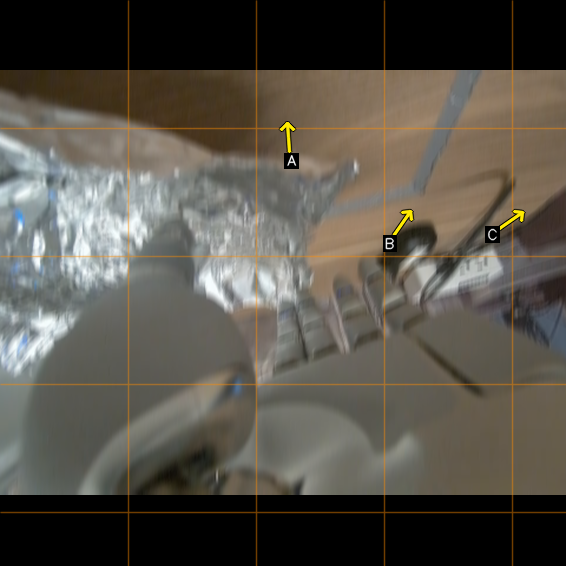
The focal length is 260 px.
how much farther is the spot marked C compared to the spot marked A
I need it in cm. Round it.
17
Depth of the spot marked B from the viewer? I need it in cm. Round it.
30
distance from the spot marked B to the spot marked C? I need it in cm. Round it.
19
